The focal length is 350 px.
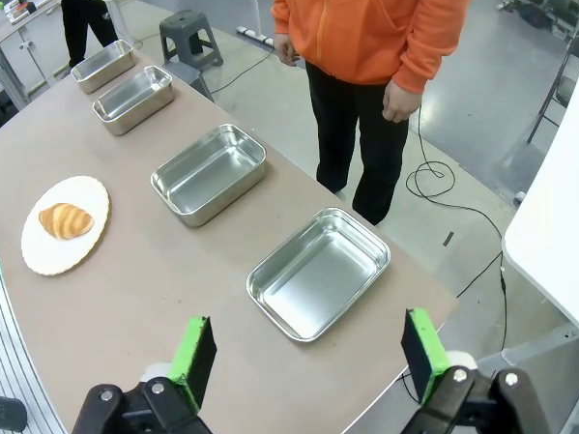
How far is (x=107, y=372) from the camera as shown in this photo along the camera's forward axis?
443mm

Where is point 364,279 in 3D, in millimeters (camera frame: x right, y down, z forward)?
(113, 93, 505)

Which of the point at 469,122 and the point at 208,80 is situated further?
the point at 208,80

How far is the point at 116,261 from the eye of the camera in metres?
0.544

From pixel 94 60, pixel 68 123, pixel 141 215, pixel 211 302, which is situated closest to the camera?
pixel 211 302

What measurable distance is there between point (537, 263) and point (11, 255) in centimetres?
102.4

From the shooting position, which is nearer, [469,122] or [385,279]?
[385,279]

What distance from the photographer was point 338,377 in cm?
43.2

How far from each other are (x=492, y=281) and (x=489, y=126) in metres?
1.058

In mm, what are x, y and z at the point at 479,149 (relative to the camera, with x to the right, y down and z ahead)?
(1101, -398, 1785)

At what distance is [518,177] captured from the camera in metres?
1.665

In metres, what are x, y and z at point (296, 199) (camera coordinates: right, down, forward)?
(0.011, -0.029, 0.587)

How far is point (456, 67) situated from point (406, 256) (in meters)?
2.319

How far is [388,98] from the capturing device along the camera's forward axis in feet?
2.595

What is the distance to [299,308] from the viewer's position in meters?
0.489

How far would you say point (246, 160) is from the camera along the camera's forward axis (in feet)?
2.085

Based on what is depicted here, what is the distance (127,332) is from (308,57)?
74.1cm

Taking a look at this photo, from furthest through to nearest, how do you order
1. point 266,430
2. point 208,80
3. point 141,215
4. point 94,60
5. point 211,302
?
point 208,80 > point 94,60 > point 141,215 > point 211,302 > point 266,430

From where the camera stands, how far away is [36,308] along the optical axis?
19.74 inches

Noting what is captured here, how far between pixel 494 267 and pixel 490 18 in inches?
110.56

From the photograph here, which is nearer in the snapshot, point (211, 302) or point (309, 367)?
point (309, 367)

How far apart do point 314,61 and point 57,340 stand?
0.829 m

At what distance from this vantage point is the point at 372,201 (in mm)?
1350
